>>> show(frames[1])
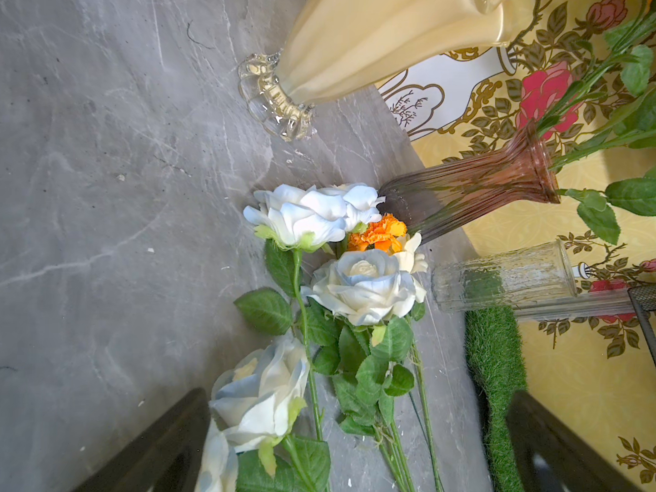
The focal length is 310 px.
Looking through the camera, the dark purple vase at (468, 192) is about 369 millimetres away.
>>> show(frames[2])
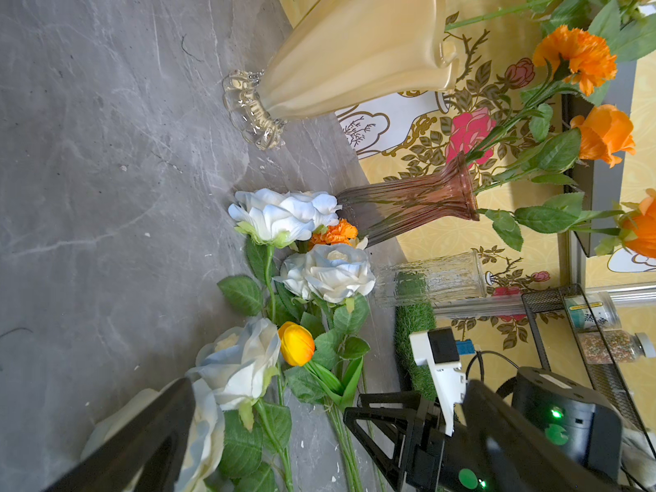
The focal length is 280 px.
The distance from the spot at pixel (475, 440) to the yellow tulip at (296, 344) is 202 millimetres.
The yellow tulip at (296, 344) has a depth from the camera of 273 millimetres.
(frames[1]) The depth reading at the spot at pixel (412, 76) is 537 millimetres.
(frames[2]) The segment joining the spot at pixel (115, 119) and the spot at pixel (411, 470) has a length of 380 millimetres.
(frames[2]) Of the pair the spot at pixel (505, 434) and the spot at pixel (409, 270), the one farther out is the spot at pixel (409, 270).
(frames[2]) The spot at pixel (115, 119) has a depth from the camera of 208 millimetres.
